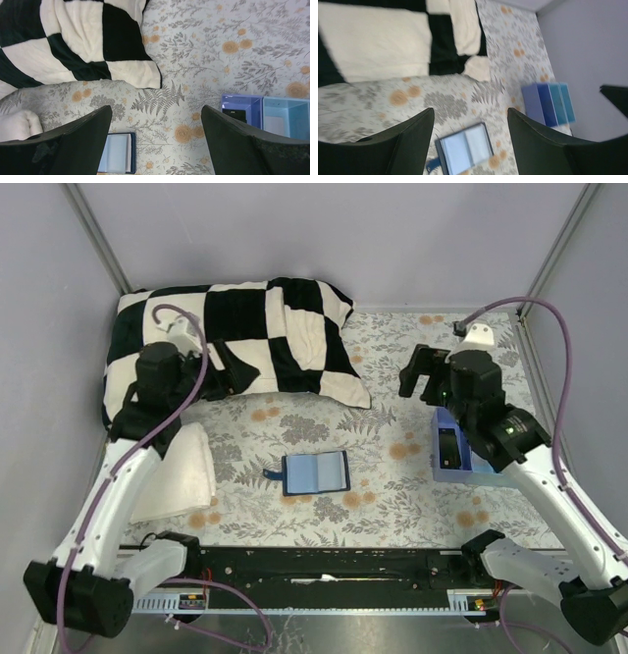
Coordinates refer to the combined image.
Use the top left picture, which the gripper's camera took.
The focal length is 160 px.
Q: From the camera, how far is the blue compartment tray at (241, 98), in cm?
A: roughly 32.9 cm
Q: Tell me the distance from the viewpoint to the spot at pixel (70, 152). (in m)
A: roughly 0.081 m
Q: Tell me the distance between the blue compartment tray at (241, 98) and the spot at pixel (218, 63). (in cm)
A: roughly 13.1 cm
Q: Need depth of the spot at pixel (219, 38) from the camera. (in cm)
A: roughly 44.2 cm
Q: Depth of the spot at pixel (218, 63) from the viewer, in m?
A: roughly 0.424 m
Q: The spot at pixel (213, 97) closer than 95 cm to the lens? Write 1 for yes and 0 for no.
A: 1
